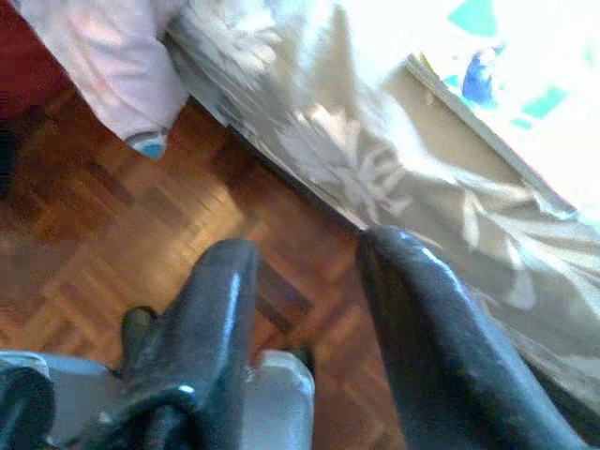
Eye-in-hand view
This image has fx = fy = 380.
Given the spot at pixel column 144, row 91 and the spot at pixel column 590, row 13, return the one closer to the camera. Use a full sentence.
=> The spot at pixel column 144, row 91 and the spot at pixel column 590, row 13 differ in depth, and the closer of them is the spot at pixel column 590, row 13.
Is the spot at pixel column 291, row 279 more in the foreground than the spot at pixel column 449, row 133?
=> No.
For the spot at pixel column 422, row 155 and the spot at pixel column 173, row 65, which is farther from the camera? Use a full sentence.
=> In terms of distance to the camera, between the spot at pixel column 422, row 155 and the spot at pixel column 173, row 65 the larger belongs to the spot at pixel column 173, row 65.
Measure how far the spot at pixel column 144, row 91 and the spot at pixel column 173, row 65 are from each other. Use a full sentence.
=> The spot at pixel column 144, row 91 and the spot at pixel column 173, row 65 are 4.6 cm apart.
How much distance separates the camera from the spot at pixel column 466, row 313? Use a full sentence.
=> Looking through the camera, the spot at pixel column 466, row 313 is about 6.1 cm away.
